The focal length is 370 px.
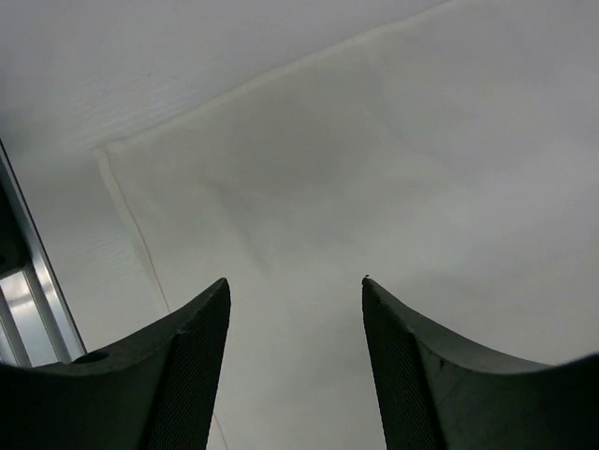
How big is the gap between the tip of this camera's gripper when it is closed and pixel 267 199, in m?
0.16

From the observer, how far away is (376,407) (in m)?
0.29

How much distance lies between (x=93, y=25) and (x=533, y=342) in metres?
0.46

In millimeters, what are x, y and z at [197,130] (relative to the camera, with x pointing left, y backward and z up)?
(83, -305, 79)

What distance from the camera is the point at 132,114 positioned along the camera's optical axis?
0.999ft

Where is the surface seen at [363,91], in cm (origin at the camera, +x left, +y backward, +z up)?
(-5.6, -31.1, 11.5)

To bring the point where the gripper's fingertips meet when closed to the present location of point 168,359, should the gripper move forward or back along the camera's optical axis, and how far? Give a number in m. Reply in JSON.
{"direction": "back", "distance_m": 0.071}

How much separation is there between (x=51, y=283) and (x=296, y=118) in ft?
0.79

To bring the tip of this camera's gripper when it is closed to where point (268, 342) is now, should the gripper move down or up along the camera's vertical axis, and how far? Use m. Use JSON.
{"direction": "down", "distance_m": 0.074}

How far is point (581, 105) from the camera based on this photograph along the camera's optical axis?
0.32m

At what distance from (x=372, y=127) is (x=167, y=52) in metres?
0.19

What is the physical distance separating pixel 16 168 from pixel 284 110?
0.23m

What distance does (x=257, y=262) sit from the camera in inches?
11.79

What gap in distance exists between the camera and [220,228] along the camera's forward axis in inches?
11.82

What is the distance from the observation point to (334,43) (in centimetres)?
31.3

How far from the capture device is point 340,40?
31.3 cm

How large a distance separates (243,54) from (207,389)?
0.28m

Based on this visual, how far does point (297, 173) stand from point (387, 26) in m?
0.15

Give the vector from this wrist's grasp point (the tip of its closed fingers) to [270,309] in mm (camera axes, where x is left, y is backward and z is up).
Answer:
(21, -149, -47)

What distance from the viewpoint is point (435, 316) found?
30.1cm

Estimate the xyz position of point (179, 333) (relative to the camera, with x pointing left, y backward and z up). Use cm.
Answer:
(2.8, -8.7, -2.6)

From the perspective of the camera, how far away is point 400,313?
0.340 ft
